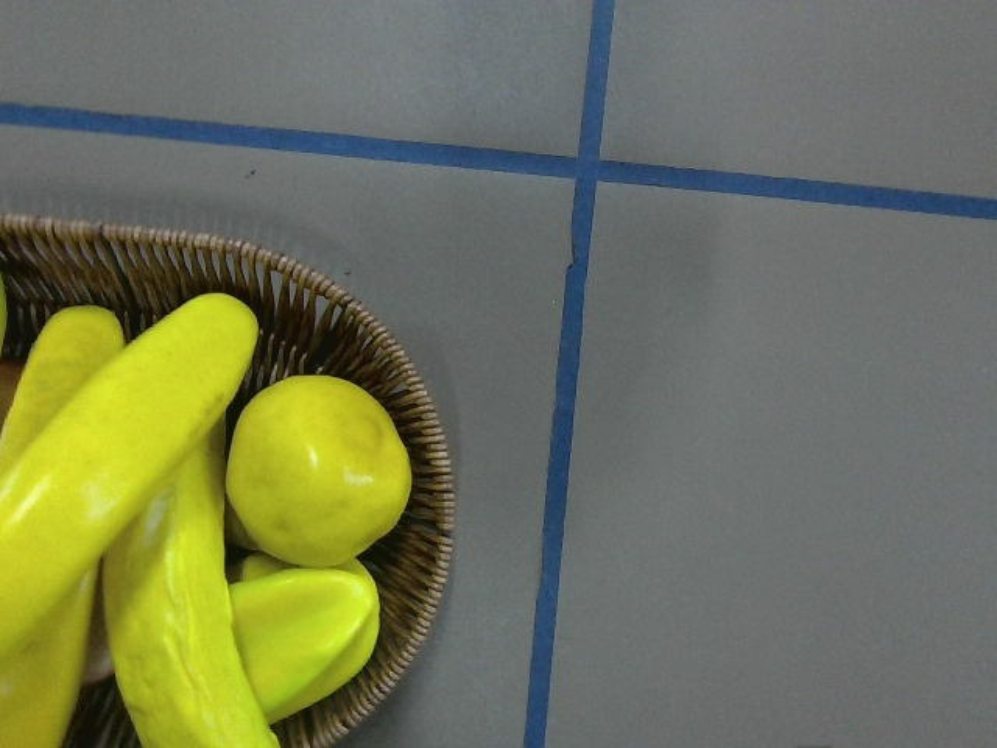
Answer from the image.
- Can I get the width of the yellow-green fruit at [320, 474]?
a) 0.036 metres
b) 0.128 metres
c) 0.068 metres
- c) 0.068 metres
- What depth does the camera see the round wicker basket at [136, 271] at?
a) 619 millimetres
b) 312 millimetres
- b) 312 millimetres
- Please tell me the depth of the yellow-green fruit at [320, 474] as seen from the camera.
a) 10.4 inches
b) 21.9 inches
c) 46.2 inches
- a) 10.4 inches
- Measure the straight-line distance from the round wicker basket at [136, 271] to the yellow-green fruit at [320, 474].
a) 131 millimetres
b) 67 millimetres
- a) 131 millimetres
